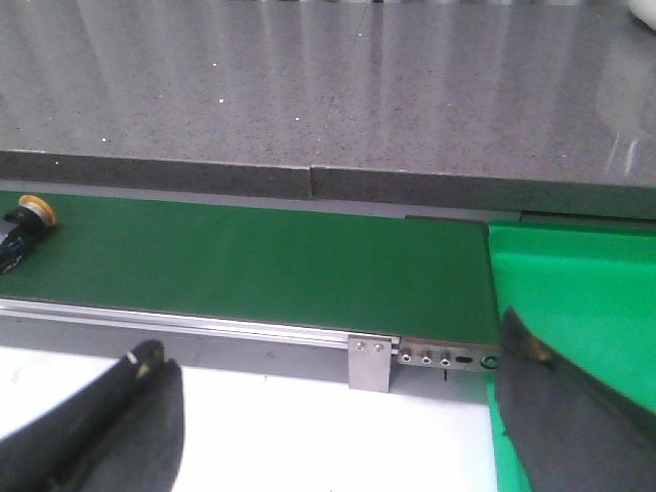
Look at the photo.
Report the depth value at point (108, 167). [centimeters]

56.5 centimeters

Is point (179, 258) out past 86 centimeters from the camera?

no

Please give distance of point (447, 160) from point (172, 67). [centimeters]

45.7 centimeters

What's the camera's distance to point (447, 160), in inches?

20.9 inches

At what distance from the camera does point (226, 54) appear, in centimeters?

79.7 centimeters

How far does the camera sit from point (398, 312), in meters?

0.403 meters

